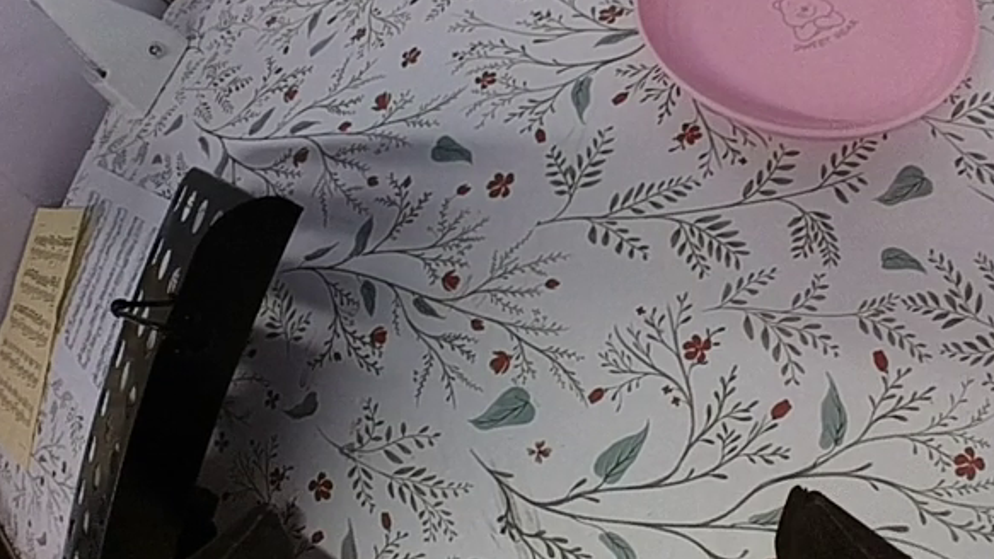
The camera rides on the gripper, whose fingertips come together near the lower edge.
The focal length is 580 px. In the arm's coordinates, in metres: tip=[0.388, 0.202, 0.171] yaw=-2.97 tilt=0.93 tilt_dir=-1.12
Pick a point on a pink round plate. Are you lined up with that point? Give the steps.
Pink round plate: pixel (810, 11)
Where the gripper would land if lowered vertically: (667, 508)
Error right in the image ≈ 0.119 m
Error up in the image ≈ 0.249 m
Image right, in the arm's axes = (cos(yaw), sin(yaw)) = (cos(-2.97), sin(-2.97)) = (-0.985, -0.171)
Image up, in the arm's axes = (-sin(yaw), cos(yaw)) = (0.171, -0.985)
Move = error right × image right + error up × image up = 0.119 × (-0.985, -0.171) + 0.249 × (0.171, -0.985) = (-0.075, -0.266) m
New position = tip + move = (0.388, 0.202) + (-0.075, -0.266) = (0.313, -0.064) m
Length of the move = √((-0.075)² + (-0.266)²) = 0.276 m
Lined up (within 0.02 m)? 0.276 ≥ 0.02, so no
